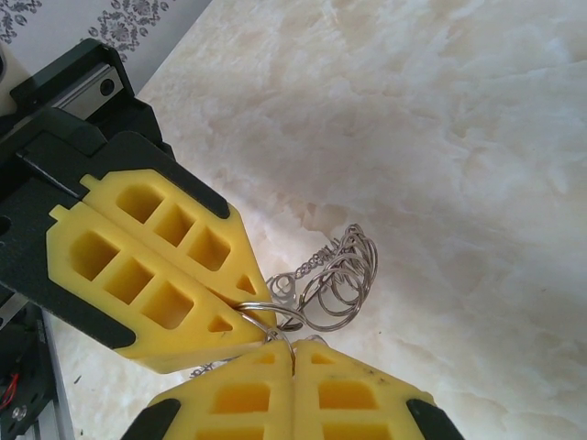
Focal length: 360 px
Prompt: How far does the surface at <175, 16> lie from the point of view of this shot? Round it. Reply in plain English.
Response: 66 cm.

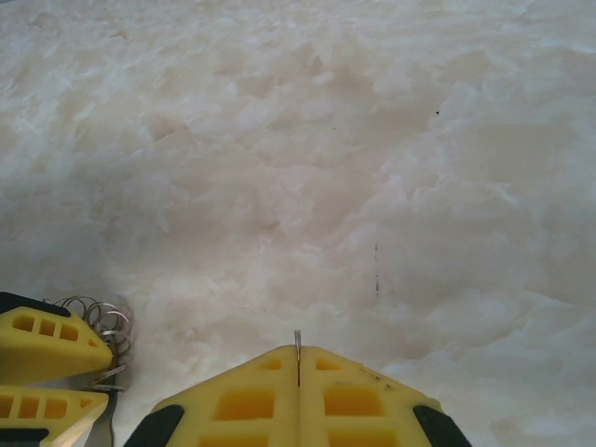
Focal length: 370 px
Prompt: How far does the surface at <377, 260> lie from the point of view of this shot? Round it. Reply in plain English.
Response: 22 cm.

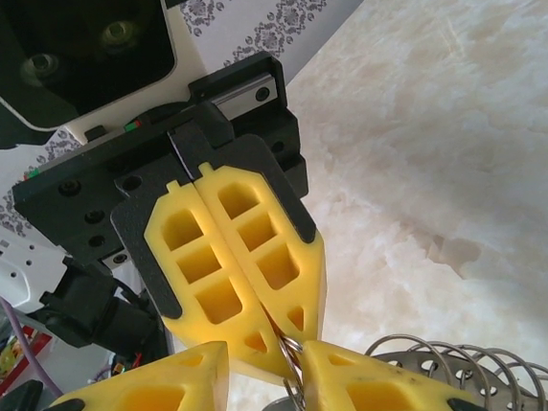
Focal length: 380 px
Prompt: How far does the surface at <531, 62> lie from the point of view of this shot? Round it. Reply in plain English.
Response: 34 cm.

